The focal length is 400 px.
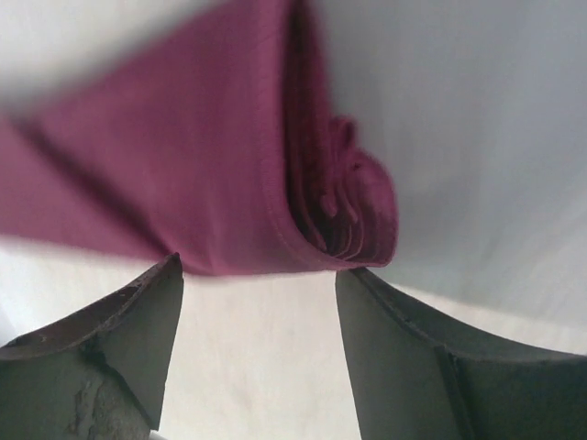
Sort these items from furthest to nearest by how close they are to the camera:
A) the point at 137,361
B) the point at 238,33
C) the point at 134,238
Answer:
the point at 134,238 > the point at 238,33 > the point at 137,361

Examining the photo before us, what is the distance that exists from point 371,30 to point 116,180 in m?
0.13

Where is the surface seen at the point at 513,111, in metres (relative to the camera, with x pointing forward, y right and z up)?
(0.105, 0.056, 0.028)

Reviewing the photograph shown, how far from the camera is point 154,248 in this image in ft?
0.60

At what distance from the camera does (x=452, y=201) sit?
0.12m

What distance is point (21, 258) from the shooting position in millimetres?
288

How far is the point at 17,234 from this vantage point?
247 millimetres

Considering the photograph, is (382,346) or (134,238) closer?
(382,346)

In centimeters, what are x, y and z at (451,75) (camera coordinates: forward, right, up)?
(10.7, 4.1, 3.8)

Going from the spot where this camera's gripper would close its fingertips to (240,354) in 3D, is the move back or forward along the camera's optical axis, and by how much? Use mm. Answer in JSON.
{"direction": "forward", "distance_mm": 58}

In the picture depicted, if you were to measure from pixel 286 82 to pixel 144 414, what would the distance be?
3.98 inches

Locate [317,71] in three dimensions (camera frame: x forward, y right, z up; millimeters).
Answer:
(117, 7, 44)

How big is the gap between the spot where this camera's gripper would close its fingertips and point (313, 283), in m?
0.03

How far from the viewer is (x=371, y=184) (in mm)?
125

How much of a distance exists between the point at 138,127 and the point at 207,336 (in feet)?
0.39

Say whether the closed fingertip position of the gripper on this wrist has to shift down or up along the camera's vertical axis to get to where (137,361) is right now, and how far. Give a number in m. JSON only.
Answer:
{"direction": "down", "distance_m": 0.017}

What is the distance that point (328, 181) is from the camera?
0.410 feet

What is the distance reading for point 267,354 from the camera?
19.6cm

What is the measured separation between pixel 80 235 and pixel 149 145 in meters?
0.08

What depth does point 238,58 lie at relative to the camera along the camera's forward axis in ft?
0.41

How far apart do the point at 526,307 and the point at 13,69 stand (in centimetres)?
24.7

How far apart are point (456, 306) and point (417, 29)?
88 millimetres

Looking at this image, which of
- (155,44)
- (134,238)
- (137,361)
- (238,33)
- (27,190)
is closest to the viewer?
(137,361)

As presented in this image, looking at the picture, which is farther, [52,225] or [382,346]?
[52,225]

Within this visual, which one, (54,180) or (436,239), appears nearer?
(436,239)

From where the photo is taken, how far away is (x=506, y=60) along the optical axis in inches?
3.95

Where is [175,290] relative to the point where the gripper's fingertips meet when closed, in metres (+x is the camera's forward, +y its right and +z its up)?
(-0.014, -0.028, -0.008)
